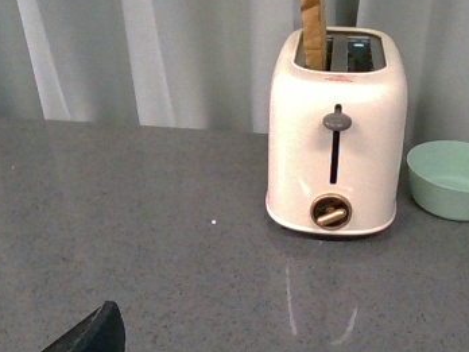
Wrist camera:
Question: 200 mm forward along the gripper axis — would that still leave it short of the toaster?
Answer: yes

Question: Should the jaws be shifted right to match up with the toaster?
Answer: yes

